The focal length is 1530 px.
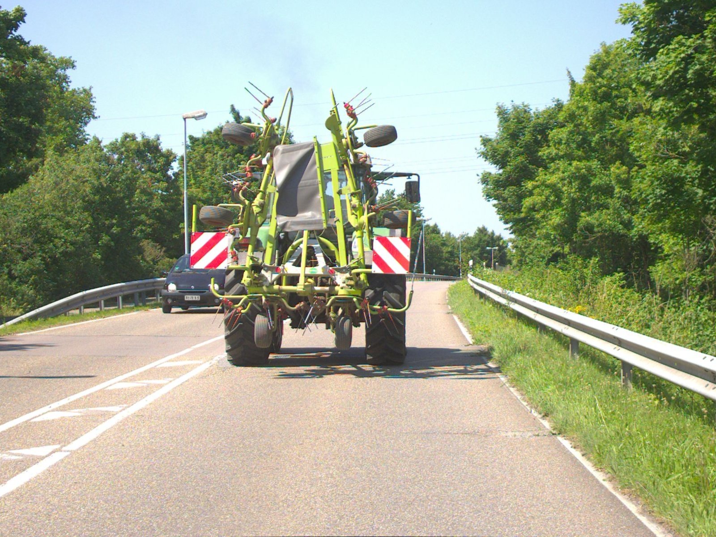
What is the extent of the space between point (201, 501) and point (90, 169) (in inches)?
1878

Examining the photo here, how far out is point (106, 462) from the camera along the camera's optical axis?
35.3 feet

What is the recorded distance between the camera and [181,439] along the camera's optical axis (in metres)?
12.1

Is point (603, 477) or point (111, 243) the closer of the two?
point (603, 477)

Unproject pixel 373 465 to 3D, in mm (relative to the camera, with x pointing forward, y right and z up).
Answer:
(10646, 111, -1356)

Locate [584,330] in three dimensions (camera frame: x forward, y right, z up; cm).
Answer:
(1806, 267, -73)

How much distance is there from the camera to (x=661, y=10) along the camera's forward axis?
74.3ft

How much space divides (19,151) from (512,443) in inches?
1216

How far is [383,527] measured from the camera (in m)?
8.28

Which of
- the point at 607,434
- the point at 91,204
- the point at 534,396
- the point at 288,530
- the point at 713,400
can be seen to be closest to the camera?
the point at 288,530

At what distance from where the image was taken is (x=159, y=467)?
10538 millimetres

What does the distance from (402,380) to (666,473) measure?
8217 millimetres

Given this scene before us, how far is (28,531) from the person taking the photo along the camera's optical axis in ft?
26.8

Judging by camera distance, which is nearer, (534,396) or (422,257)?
(534,396)

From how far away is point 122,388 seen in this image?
642 inches

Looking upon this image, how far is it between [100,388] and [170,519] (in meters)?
7.97

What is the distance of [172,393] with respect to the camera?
15.8 m

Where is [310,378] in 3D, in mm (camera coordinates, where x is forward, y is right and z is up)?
(17635, -549, -1256)

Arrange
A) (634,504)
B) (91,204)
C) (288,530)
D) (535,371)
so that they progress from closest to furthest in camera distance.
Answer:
1. (288,530)
2. (634,504)
3. (535,371)
4. (91,204)

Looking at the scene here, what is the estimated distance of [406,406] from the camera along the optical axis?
575 inches

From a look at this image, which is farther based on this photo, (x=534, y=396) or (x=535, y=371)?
(x=535, y=371)

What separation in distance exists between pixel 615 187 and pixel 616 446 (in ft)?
125

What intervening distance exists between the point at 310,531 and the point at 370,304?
9.34 meters
